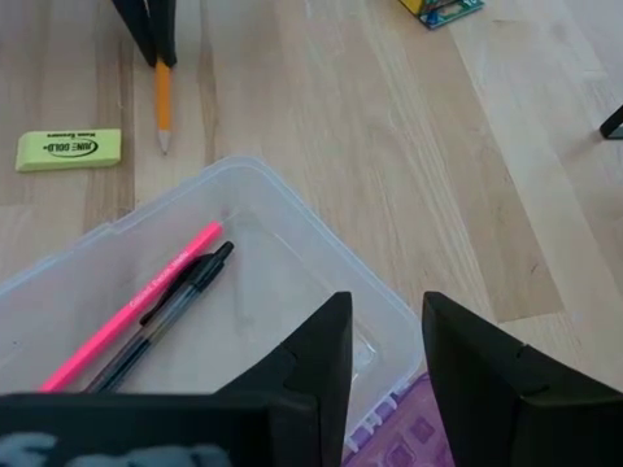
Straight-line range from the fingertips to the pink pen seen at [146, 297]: 13.4 cm.
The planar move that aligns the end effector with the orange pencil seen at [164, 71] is 12.0 cm to the left and 5.9 cm up.
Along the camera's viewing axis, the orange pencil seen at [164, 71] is 25.0 cm out.
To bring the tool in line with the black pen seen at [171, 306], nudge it left.
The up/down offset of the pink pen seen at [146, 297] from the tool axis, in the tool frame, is 3.9 cm down.
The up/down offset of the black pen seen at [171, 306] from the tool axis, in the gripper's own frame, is 4.3 cm down.
